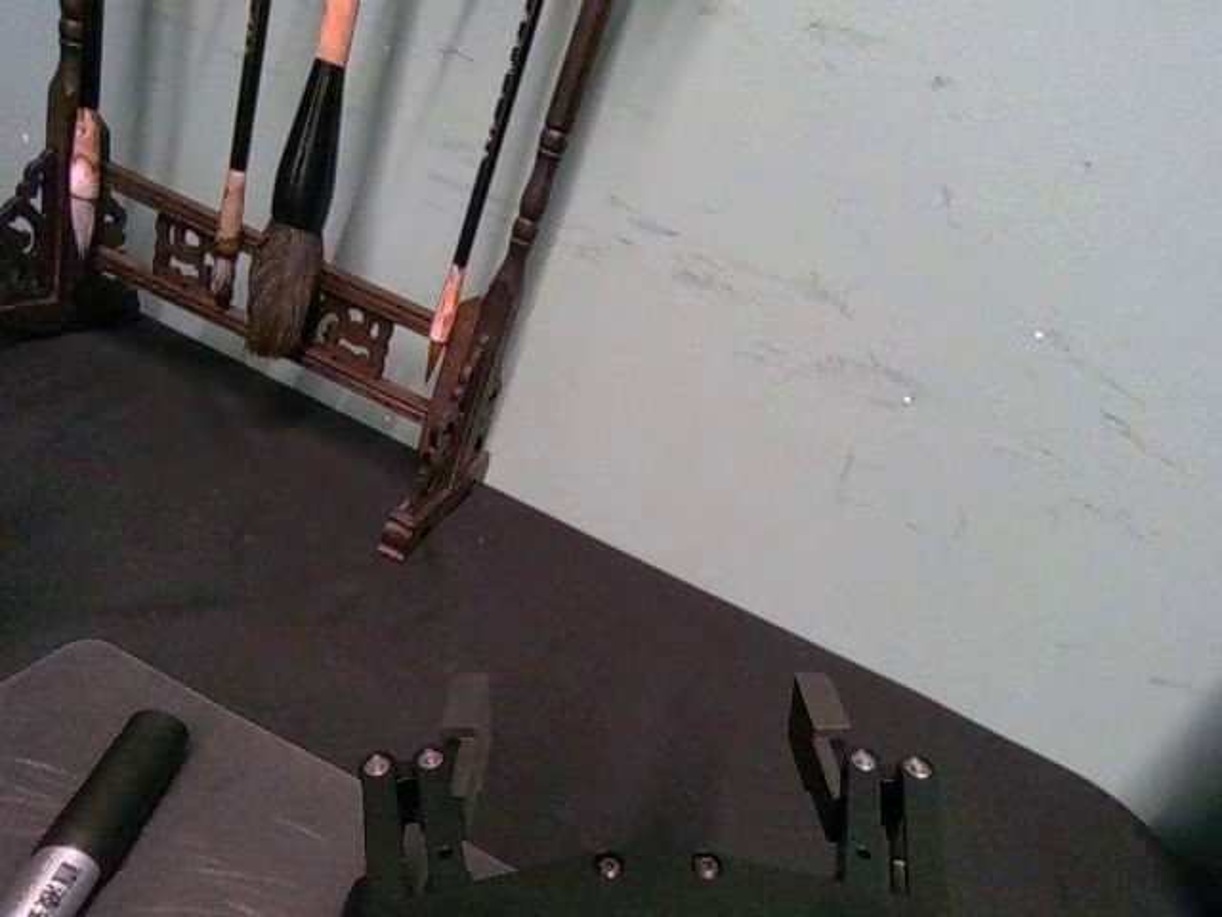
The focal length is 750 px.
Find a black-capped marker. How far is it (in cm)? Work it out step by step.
Pixel: (94, 820)
Endpoints: (68, 802), (132, 847)
Apparent span = √((132 − 68)² + (847 − 802)²) = 78 px
Actual span ≈ 2.1 cm
Depth = focal length × actual span / apparent span = 750 × 2.1 / 78 = 20.2 cm
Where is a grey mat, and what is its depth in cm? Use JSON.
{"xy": [239, 805], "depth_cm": 23.3}
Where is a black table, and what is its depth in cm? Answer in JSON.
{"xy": [289, 537], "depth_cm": 34.9}
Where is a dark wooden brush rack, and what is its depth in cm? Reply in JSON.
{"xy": [487, 365], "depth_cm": 35.9}
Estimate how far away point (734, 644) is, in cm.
39.3
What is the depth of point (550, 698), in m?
0.32
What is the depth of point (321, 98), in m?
0.32
